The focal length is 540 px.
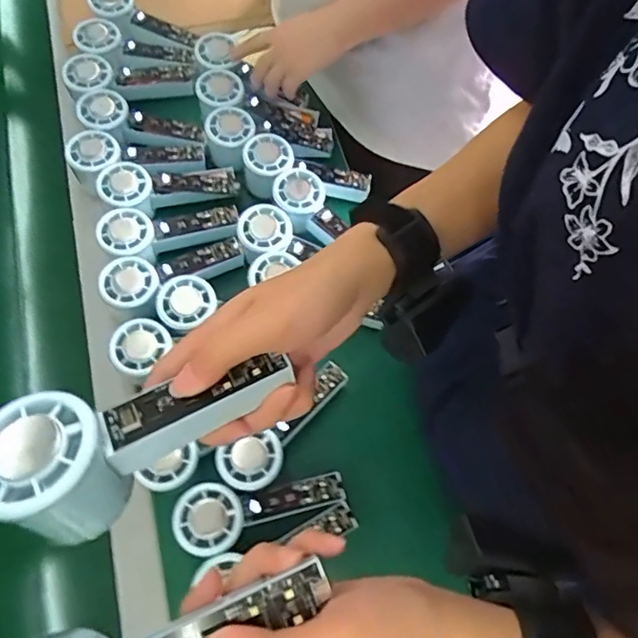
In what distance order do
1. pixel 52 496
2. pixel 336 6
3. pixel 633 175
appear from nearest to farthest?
pixel 633 175 → pixel 52 496 → pixel 336 6

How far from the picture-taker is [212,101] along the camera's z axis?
0.624 m

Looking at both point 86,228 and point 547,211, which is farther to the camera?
point 86,228

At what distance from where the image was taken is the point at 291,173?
0.596 meters

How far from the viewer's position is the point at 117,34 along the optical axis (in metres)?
0.657

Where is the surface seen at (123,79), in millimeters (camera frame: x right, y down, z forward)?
(-239, -296, 651)

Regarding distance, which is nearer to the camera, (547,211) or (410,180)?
(547,211)

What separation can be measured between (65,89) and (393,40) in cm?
39.6

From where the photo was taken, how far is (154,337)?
0.532 meters

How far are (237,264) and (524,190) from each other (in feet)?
1.283

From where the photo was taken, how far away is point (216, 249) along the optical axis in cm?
58.8

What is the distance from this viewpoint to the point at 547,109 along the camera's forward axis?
0.249 m

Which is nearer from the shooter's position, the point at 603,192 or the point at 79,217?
the point at 603,192

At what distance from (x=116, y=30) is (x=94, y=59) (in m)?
0.053

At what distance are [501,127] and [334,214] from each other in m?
0.263

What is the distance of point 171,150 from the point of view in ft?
2.064

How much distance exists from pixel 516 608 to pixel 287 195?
44.5cm

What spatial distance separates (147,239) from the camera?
57.3 centimetres

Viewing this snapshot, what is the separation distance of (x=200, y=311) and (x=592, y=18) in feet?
1.375

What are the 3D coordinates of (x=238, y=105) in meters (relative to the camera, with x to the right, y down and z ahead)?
(-0.096, -0.257, 0.634)

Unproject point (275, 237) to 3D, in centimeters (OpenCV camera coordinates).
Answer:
(-4.7, -8.9, 57.3)

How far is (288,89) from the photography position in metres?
0.615

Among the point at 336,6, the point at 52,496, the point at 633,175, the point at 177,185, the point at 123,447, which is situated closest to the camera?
the point at 633,175
